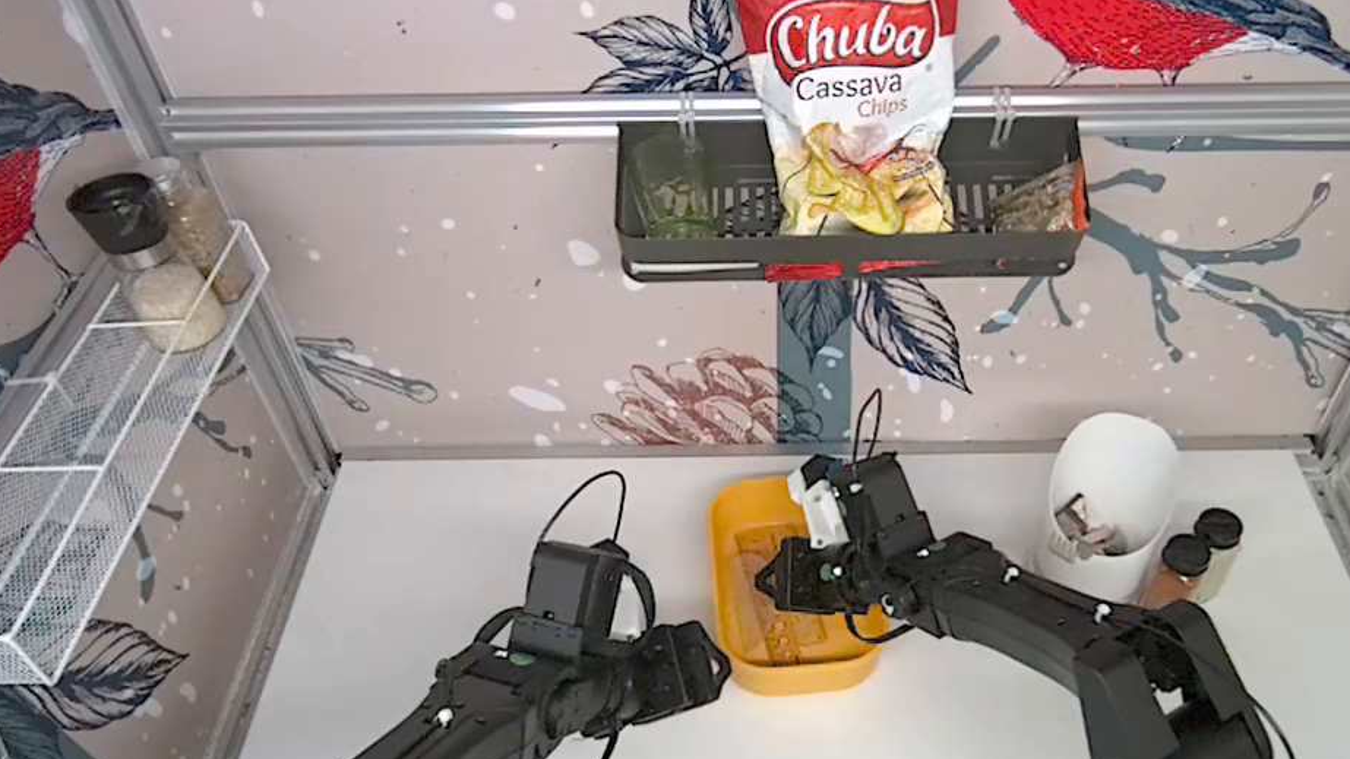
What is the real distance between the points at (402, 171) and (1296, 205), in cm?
88.7
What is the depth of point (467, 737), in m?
0.59
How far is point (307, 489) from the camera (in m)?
1.26
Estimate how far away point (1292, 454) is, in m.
1.24
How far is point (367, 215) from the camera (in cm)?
105.0
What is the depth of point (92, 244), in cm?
81.3
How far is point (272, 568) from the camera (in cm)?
118.7
